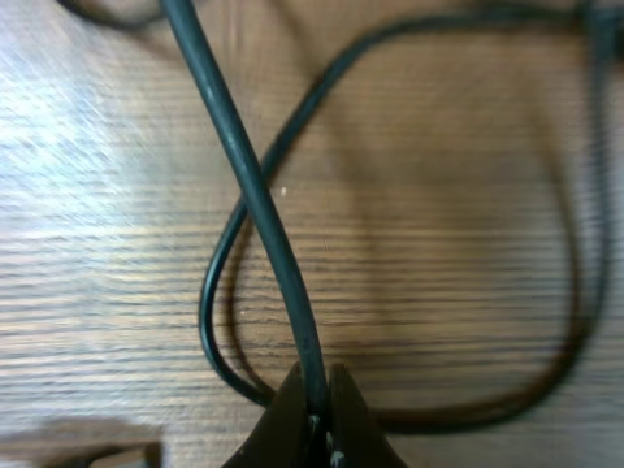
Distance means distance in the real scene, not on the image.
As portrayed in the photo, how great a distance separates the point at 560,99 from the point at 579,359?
0.232ft

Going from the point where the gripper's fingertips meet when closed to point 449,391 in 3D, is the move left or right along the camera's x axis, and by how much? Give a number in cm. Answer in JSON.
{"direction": "right", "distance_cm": 3.6}

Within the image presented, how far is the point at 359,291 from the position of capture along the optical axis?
0.110 metres

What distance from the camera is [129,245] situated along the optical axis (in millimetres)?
108

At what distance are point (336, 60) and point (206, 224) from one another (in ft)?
0.172

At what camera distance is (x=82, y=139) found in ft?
0.345

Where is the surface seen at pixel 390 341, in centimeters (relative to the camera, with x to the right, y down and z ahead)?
(2.1, 2.9, 11.2)

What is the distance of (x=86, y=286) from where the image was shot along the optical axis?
10.9 cm

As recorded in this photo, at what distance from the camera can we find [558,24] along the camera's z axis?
105 mm

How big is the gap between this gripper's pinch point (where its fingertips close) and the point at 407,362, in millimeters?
30

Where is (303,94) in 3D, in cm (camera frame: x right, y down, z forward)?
(-0.2, -3.5, 10.5)

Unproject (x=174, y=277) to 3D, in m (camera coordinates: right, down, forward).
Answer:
(-0.035, 0.011, 0.109)

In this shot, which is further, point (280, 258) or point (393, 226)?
point (393, 226)

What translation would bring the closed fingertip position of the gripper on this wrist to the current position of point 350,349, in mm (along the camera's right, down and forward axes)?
(8, -3, 17)

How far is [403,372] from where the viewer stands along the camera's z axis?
11.3 cm

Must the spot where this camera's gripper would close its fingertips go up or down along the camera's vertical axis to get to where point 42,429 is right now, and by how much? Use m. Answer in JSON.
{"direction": "down", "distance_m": 0.018}

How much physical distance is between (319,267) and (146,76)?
0.209ft

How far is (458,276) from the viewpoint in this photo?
0.111 m

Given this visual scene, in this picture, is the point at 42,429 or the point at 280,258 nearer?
the point at 280,258

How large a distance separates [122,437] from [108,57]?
98 millimetres

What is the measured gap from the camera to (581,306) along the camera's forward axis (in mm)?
112

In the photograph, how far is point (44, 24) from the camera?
10.2cm

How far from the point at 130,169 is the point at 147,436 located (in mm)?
70

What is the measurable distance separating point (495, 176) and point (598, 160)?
0.093 ft
